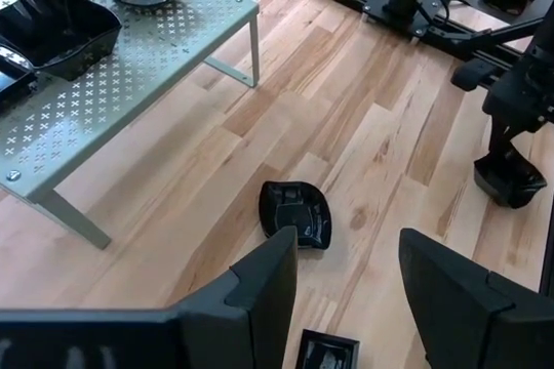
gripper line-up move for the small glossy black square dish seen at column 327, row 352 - left: 0.7 cm, down: 23.1 cm
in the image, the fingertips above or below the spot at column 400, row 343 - above
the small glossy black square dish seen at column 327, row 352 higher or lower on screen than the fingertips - lower
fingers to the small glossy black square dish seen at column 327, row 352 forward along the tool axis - 17.6 cm
